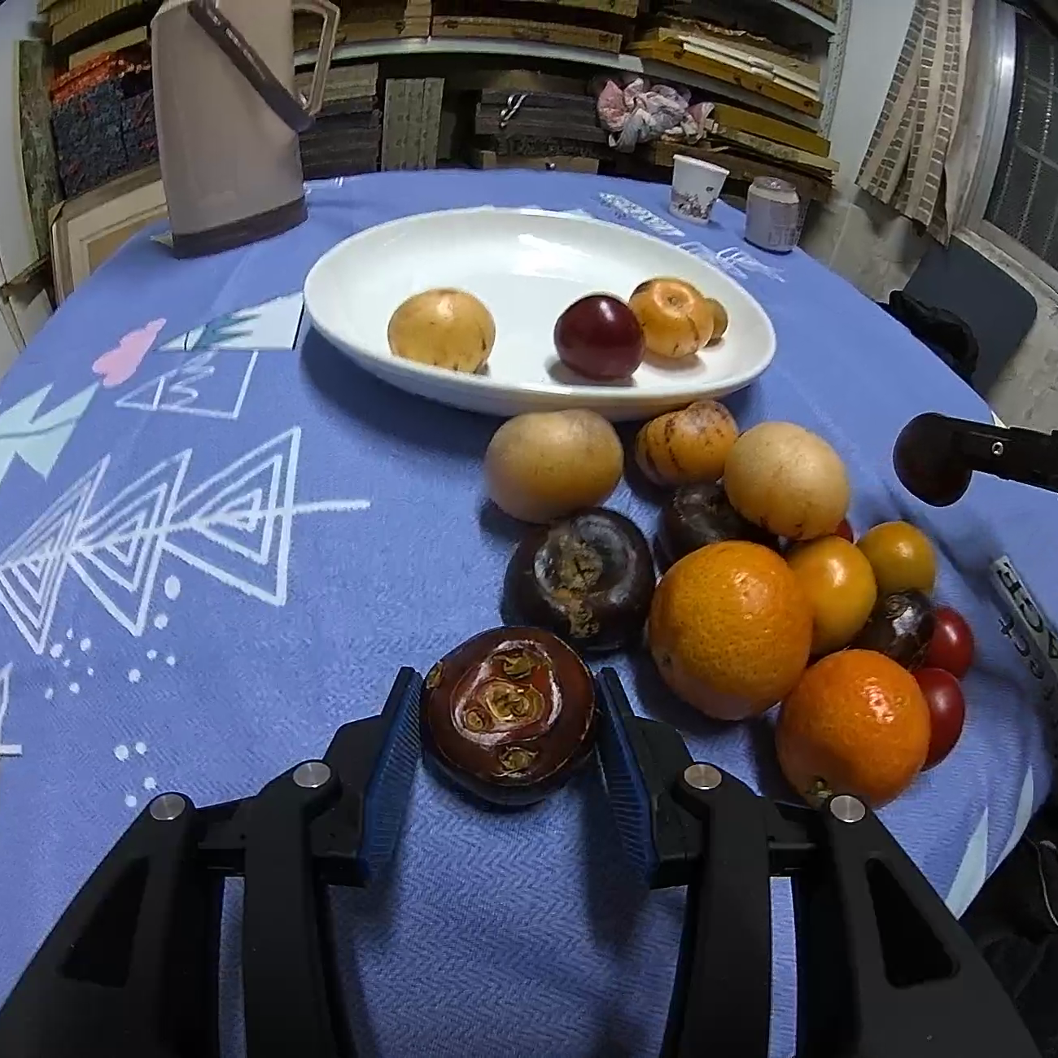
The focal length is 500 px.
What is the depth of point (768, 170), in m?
1.082
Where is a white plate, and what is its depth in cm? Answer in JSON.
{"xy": [527, 262], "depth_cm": 31.0}
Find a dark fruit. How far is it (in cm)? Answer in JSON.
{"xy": [509, 714], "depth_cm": 10.5}
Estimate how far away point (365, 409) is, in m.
0.208
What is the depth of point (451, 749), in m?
0.103
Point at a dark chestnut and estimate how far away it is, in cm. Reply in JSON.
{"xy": [902, 622], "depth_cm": 11.8}
